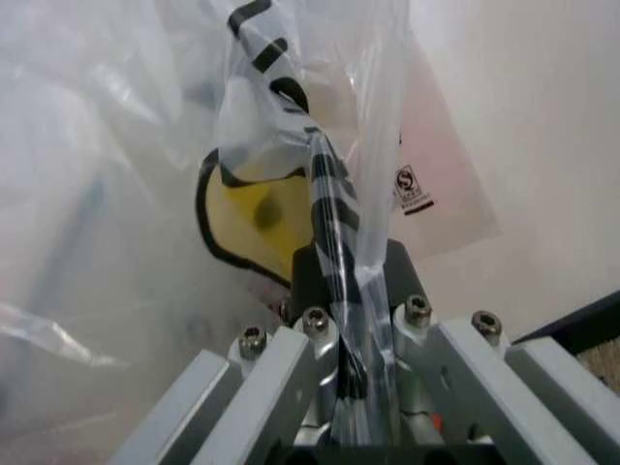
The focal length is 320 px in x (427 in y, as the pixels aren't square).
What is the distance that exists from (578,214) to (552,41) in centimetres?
15.2

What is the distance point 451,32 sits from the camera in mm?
301

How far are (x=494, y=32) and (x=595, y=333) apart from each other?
318mm

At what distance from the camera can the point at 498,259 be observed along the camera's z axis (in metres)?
0.383

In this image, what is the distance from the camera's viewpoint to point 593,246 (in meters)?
0.359

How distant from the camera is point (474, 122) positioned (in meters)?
0.328

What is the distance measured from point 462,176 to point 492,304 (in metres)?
0.174

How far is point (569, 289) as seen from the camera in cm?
38.4

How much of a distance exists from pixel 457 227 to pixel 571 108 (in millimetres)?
138

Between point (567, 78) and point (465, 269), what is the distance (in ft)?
0.594

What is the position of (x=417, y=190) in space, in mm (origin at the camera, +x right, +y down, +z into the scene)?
(119, -35, 337)

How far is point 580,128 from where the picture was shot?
0.316 meters

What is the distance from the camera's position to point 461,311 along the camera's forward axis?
16.39 inches

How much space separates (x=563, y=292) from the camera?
0.386 m

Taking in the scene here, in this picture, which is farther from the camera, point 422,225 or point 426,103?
point 422,225

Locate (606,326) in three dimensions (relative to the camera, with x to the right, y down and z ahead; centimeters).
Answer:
(37.4, 8.7, 38.7)

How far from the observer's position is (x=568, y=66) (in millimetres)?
298

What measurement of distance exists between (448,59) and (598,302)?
0.300 metres

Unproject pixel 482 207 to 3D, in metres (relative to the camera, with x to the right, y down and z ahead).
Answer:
(0.176, -0.019, 0.311)

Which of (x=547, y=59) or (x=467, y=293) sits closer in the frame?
(x=547, y=59)

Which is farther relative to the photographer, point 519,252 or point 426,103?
point 519,252
